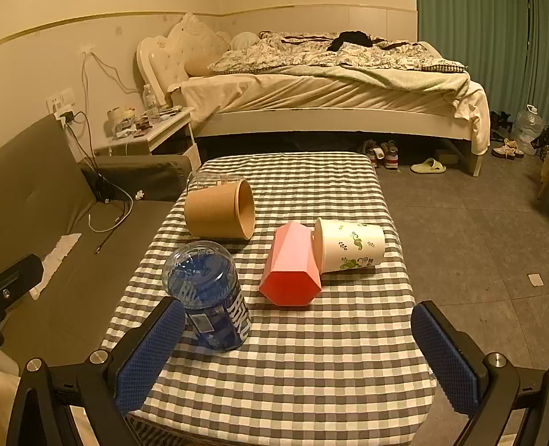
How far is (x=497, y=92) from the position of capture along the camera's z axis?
6.907ft

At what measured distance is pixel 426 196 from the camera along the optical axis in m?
1.277

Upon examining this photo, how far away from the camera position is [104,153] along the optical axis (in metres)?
1.130

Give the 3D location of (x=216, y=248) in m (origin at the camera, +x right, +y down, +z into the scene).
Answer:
(-0.058, 0.025, 0.265)

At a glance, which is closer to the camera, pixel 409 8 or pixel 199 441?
pixel 199 441

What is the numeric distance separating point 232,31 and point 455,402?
10.406 ft

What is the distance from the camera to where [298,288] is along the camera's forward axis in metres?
0.289

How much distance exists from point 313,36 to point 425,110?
1232 mm

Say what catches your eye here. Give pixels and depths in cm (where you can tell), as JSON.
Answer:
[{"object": "brown paper cup", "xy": [221, 216], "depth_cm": 36.7}, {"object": "blue clear cup", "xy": [210, 296]}, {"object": "checked table", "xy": [300, 371], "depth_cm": 24.5}, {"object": "white leaf-print cup", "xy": [350, 246], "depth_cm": 30.6}, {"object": "bed", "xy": [335, 98], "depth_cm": 133.5}, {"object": "cluttered nightstand", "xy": [146, 133], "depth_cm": 111.0}]

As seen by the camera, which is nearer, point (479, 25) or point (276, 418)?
point (276, 418)

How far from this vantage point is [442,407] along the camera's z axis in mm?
502

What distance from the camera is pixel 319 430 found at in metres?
0.192

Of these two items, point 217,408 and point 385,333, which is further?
point 385,333

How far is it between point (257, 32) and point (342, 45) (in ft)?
4.164

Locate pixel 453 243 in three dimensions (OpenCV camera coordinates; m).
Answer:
(0.779, 0.093, 0.997)

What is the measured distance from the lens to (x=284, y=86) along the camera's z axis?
1.351 meters

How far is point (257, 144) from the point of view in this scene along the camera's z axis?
1.834 metres

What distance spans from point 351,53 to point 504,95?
2394mm
